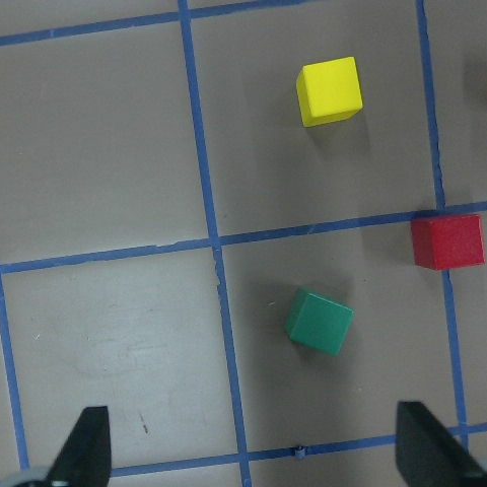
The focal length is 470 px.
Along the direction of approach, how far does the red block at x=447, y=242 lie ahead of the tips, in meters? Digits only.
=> 0.295
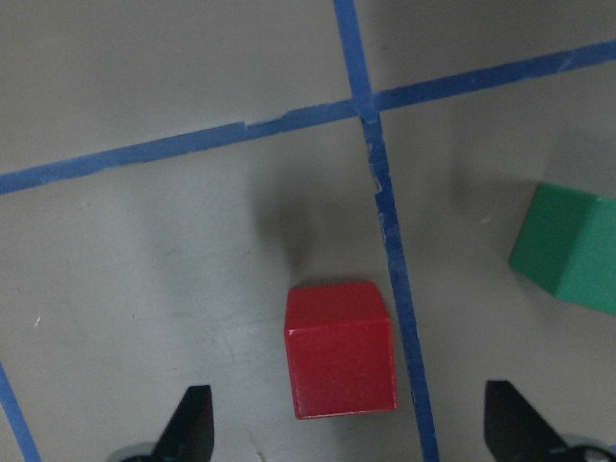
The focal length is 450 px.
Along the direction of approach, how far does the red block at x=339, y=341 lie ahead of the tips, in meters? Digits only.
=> 0.042
